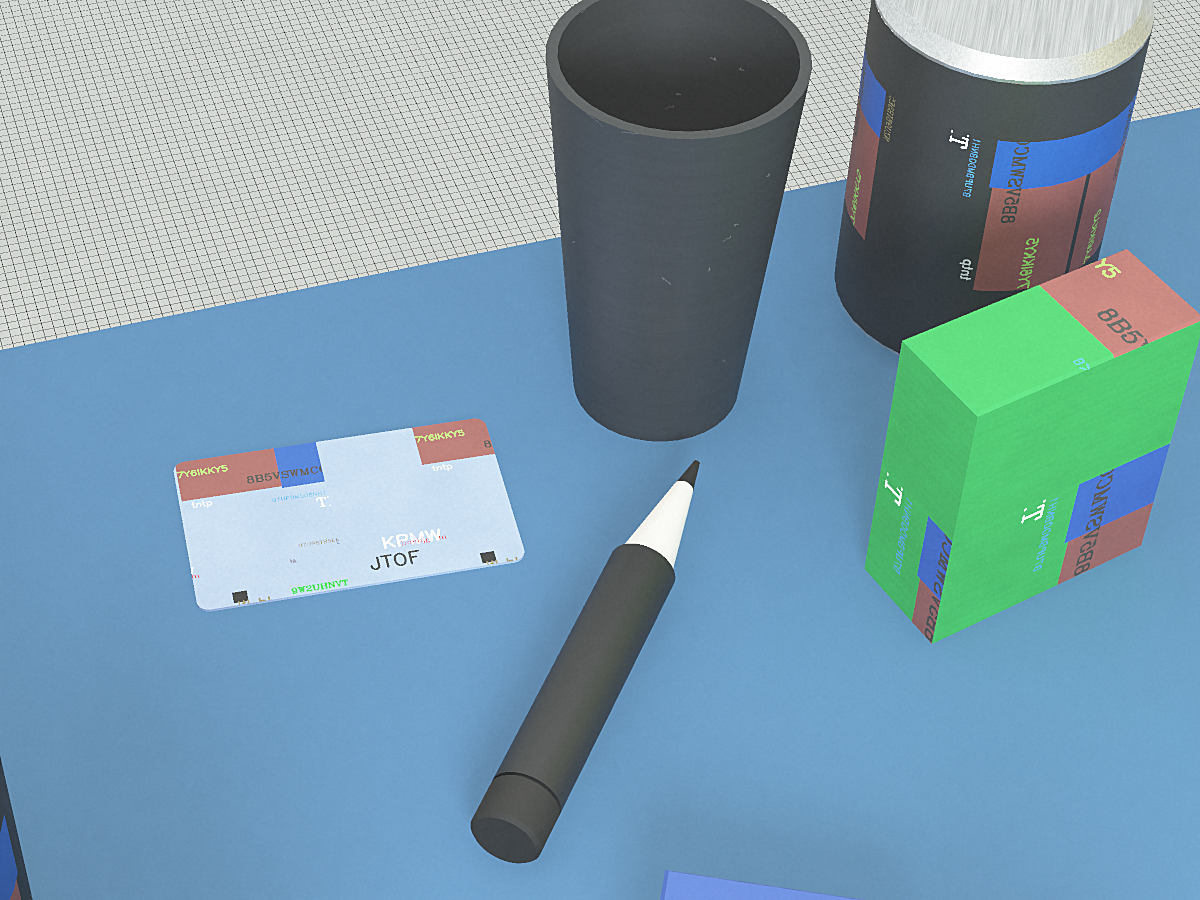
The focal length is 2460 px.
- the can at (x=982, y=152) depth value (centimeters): 64.2
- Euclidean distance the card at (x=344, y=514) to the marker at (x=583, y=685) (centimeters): 9.6
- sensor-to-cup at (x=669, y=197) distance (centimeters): 60.7
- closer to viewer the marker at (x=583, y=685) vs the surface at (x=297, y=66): marker at (x=583, y=685)
